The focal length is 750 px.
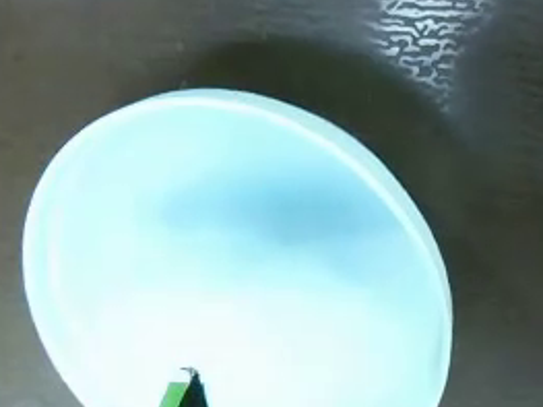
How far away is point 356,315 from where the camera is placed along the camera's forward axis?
17.4 cm

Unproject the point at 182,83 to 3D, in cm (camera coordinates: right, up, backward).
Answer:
(-2.7, 3.6, -22.5)

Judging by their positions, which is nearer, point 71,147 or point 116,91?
point 71,147

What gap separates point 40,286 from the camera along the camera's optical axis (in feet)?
0.66

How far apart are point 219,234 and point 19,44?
112mm

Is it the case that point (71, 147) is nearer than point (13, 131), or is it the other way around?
point (71, 147)

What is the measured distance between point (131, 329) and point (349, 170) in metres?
0.08

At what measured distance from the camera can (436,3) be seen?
19.2cm

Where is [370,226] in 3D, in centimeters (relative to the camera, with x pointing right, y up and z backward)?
(2.2, -0.5, -16.4)

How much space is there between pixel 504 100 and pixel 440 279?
0.06 meters

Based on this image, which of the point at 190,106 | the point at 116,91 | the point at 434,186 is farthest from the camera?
the point at 116,91

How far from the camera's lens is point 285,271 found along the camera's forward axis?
177 millimetres

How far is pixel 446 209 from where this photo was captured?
213 millimetres

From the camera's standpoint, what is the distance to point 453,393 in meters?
0.24

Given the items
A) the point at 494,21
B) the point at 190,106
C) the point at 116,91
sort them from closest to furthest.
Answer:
the point at 190,106
the point at 494,21
the point at 116,91

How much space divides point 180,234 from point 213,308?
0.02m

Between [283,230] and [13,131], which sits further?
[13,131]

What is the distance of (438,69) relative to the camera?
0.650 feet

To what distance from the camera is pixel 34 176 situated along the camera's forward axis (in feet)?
0.85

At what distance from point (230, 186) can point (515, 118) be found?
0.267 ft

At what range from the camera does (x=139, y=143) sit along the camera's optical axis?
175 millimetres

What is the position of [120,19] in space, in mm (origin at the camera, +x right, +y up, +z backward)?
(-47, 56, -224)

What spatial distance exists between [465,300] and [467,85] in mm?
67
